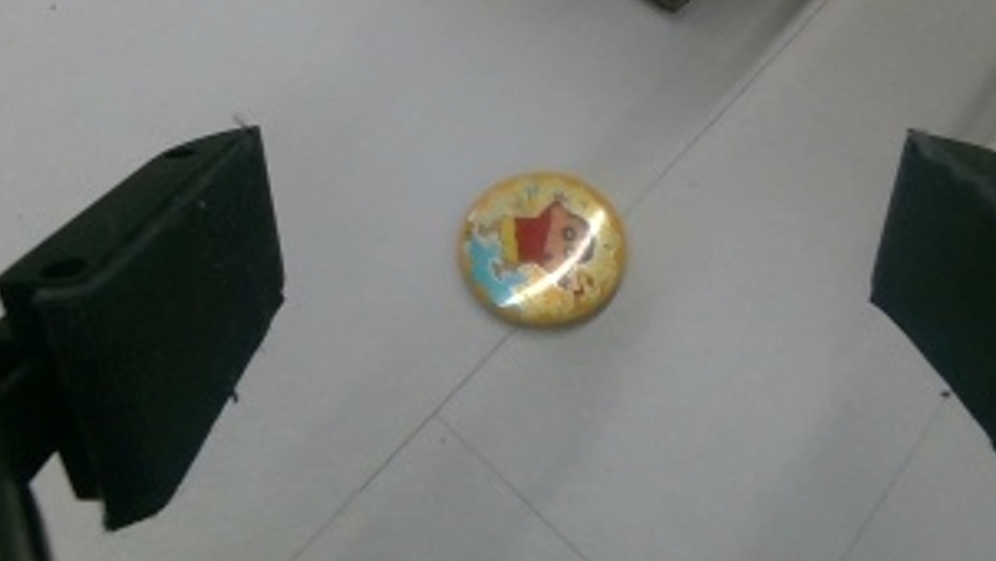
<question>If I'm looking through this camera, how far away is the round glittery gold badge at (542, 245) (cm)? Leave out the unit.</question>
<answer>18.9</answer>
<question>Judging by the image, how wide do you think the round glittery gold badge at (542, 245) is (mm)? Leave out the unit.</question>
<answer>43</answer>
